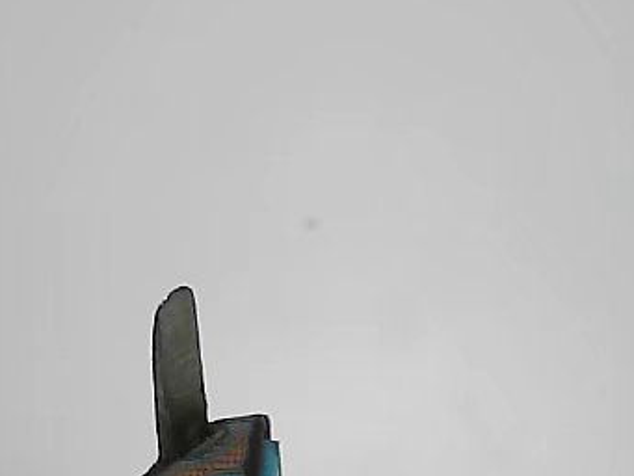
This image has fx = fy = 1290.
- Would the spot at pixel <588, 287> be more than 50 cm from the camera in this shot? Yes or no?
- no
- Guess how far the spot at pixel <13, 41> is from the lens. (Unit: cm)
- The depth is 34 cm.
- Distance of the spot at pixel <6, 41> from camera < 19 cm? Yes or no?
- no
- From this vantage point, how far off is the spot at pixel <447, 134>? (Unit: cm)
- The spot at pixel <447, 134> sits about 32 cm away.
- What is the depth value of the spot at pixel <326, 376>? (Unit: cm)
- Maybe 30 cm.
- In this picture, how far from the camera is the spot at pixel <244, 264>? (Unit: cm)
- The depth is 31 cm.
